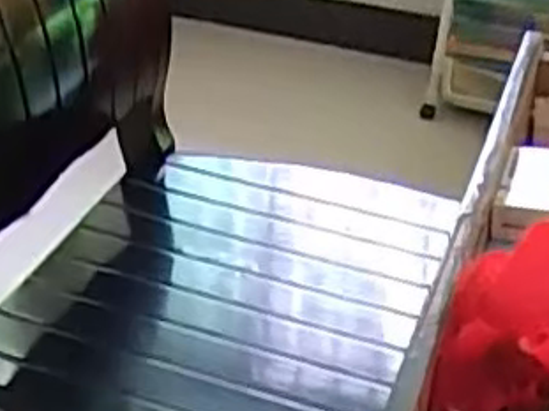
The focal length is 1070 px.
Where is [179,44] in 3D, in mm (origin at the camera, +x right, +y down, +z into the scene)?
(-204, -344, 2305)

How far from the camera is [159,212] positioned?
1.060 metres

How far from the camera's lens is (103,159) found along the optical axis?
1058 millimetres

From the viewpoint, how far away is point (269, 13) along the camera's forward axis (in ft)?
7.355

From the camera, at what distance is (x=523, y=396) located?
52.3cm

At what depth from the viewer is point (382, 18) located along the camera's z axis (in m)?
2.090

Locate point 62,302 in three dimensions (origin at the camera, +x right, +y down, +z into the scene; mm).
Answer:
(-187, 86, 948)

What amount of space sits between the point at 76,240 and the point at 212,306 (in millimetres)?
161

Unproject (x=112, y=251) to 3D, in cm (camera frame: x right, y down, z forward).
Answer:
(-15.3, 4.3, 101.3)

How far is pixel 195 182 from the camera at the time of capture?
3.579 ft

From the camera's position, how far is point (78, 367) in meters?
0.871

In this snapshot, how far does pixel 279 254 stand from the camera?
1.016m

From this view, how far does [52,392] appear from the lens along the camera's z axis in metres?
0.873

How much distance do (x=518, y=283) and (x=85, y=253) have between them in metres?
0.566

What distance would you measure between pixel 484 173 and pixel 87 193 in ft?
1.685
